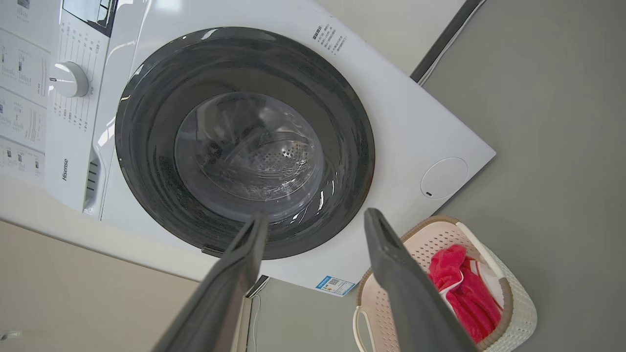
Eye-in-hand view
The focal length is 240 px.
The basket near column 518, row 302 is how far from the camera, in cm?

32.1 cm

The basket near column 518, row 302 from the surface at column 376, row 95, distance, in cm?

40.3 cm

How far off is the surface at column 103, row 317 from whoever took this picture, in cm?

127.6 cm

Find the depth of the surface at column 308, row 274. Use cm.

74.7 cm

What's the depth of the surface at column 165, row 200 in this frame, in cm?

53.1 cm

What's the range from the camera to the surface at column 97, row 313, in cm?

127.0 cm

